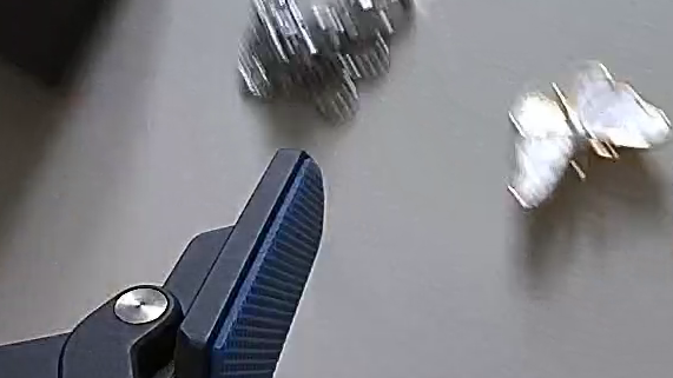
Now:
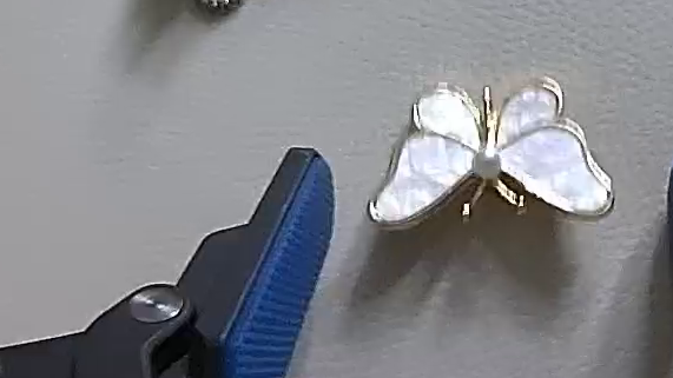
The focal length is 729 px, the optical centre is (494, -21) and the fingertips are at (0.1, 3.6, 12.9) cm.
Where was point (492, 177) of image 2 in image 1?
[587, 147]
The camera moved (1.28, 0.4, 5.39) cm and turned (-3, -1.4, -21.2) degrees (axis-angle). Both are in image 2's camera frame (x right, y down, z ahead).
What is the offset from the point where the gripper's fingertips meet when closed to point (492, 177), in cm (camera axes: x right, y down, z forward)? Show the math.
In image 1: (587, 147)
Lens distortion: small
Corrected for the turn = (587, 147) rotated by (3, 1.4, 21.2) degrees = (544, 134)
Disparity in x = 544 - 492 = 52 px
Pixels from centre = 544 - 494 = 50 px
Depth = (focal length · move right - pixels from centre · move ahead) / disparity = (729 · 1.28 - 50 · 5.39) / 52 = (933.12 - 269.5) / 52 = 663.62 / 52 = 12.8 cm
Right of the camera = (x - centre x) · depth / focal length = (492 - 494) · 12.8 / 729 = 0.0 cm
Down from the camera = (y - centre y) · depth / focal length = (177 - (-21)) · 12.8 / 729 = 3.5 cm
From the fingertips = (right, down, depth) - fingertips = (0.0, 3.5, 12.8) - (0.1, 3.6, 12.9) = (-0.1, -0.1, -0.1) cm
Between the fingers? yes
